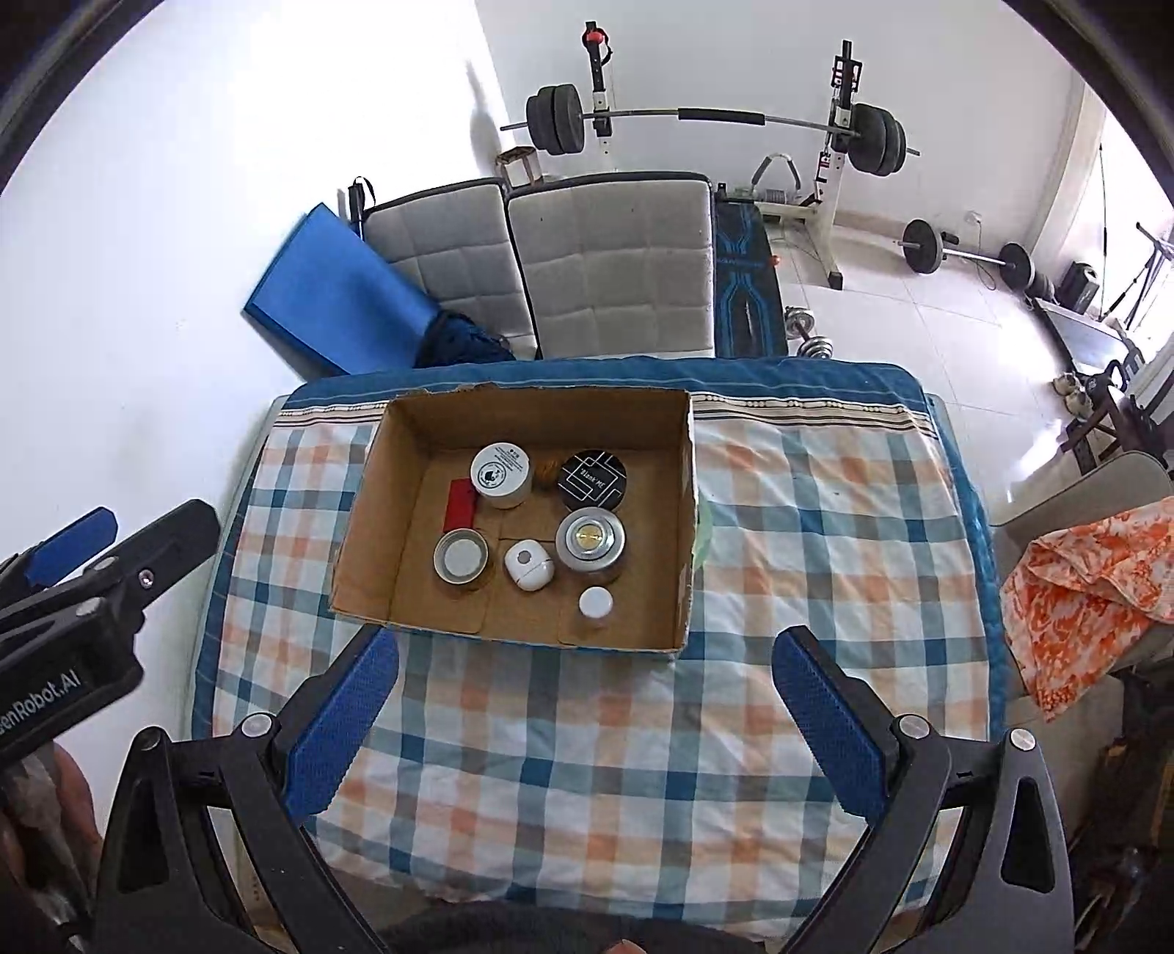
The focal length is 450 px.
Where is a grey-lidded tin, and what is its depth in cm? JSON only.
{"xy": [461, 560], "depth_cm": 46.6}
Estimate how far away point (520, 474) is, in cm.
48.7
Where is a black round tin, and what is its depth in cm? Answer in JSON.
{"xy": [593, 479], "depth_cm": 48.1}
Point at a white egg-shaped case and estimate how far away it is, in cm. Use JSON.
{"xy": [529, 563], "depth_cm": 46.1}
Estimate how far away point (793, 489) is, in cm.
47.2
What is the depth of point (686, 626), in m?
0.333
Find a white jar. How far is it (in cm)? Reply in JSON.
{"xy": [501, 474], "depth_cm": 48.9}
